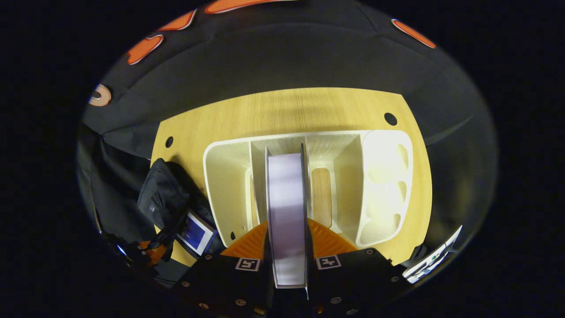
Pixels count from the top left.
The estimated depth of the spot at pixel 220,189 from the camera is 254 millimetres.
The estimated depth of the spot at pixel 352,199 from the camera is 216 millimetres.
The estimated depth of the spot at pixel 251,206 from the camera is 356 millimetres.
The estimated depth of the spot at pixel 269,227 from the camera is 112 millimetres.
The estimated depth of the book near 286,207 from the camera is 117 millimetres.
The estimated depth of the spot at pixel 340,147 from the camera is 238 millimetres.
